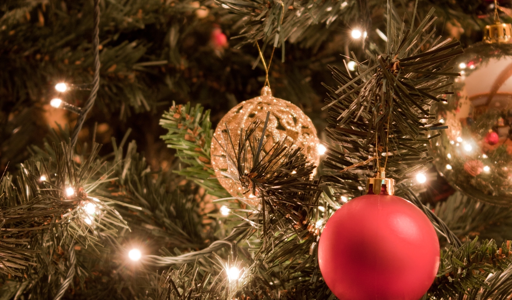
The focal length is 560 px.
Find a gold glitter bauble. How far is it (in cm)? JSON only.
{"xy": [274, 132], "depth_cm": 31.8}
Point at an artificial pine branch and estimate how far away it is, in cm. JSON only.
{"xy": [193, 144], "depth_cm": 38.8}
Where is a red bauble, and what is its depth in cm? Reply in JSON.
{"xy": [379, 250], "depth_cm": 24.1}
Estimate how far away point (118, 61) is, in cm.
45.3
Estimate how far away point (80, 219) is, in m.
0.30
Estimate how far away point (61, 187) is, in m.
0.30
